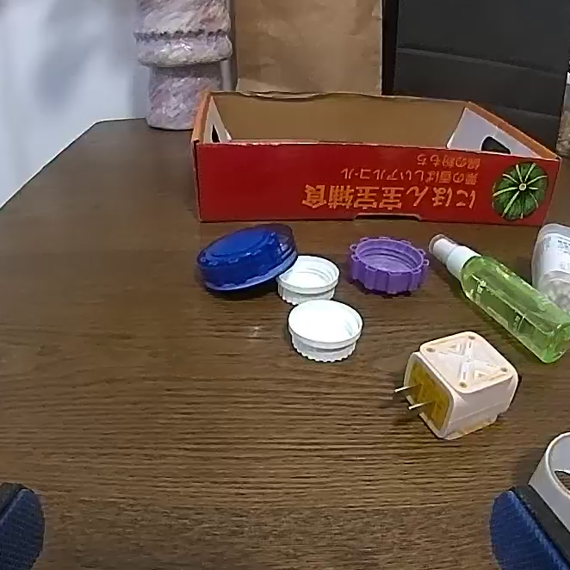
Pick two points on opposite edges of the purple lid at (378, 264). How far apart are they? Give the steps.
Actual span ≈ 5.1 cm
Edges: (349, 259), (425, 272)
Apparent span = √((425 - 349)² + (272 - 259)²) = 77 px
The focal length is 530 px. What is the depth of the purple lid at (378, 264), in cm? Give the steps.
Depth = focal length × actual span / apparent span = 530 × 5.1 / 77 = 35.1 cm
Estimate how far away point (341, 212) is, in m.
0.436
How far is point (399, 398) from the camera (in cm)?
26.9
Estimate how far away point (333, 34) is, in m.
0.630
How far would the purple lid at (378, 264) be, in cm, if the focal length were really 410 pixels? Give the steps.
Depth = focal length × actual span / apparent span = 410 × 5.1 / 77 = 27.2 cm
